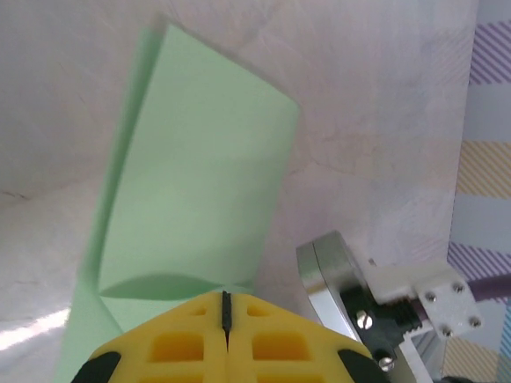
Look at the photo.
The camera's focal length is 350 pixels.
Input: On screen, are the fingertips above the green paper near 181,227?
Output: Nope
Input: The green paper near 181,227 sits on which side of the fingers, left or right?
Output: left
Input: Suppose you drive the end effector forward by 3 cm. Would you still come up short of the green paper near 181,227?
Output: Yep
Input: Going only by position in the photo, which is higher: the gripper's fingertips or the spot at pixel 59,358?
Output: The gripper's fingertips
